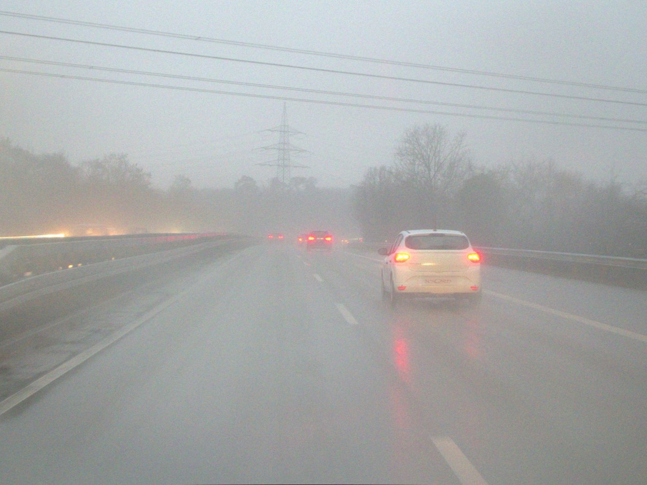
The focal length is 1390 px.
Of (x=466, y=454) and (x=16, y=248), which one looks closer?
(x=466, y=454)

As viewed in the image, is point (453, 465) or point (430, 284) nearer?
point (453, 465)

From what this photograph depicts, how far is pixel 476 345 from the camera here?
2520cm

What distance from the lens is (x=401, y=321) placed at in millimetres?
25256

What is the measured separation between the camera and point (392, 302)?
25.2 metres

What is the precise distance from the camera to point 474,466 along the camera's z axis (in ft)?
29.6

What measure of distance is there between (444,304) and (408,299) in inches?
25.9

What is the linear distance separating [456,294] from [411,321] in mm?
967

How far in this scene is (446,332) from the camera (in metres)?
25.1

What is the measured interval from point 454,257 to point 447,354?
1.75 meters

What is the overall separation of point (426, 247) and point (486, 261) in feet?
3.64

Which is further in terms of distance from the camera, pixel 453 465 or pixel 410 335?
pixel 410 335

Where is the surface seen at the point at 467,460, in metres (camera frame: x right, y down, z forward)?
(0.96, 1.43, 9.22)

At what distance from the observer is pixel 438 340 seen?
25.1 meters

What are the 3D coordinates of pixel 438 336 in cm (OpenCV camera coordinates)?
(207, 168, 2512)

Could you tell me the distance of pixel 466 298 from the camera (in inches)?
992

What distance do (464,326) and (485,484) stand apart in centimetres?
1692

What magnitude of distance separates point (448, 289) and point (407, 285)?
0.78m

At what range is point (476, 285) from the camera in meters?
25.1

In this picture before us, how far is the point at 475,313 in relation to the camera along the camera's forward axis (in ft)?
82.5

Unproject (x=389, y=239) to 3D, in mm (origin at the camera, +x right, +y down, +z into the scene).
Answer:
(1196, -63, 25209)
